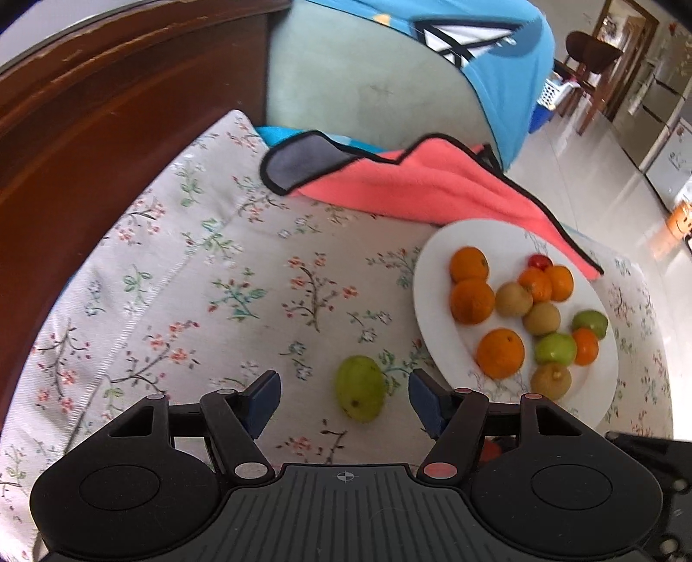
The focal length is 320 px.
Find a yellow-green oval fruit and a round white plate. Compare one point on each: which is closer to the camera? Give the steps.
Yellow-green oval fruit: pixel (360, 388), depth ~ 16.7 cm
Round white plate: pixel (432, 277), depth ~ 23.1 cm
Depths: 16.7 < 23.1
Answer: yellow-green oval fruit
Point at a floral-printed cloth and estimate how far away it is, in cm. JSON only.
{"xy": [242, 277], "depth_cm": 22.2}
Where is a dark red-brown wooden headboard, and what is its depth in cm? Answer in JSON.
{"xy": [108, 113], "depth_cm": 14.3}
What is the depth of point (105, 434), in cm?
6.3
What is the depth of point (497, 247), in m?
0.271
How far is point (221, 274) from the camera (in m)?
0.220
